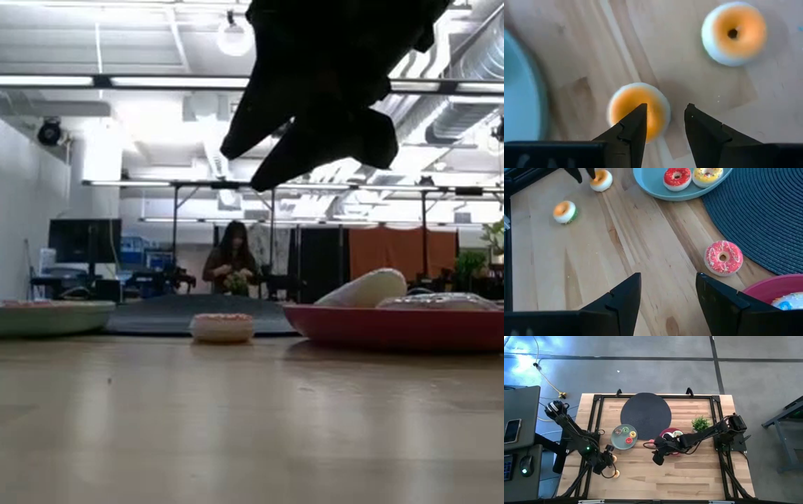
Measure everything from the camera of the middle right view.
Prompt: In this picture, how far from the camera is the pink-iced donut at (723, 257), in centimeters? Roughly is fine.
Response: Close to 20 centimeters.

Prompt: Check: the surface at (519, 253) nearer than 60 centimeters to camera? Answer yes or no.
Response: Yes

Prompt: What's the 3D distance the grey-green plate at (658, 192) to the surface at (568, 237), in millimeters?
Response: The distance is about 196 millimeters.

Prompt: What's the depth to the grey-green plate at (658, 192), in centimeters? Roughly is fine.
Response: About 27 centimeters from the camera.

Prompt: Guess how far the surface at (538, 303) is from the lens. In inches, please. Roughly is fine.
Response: Depth: 10 inches.

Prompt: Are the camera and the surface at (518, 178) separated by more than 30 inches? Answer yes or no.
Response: No

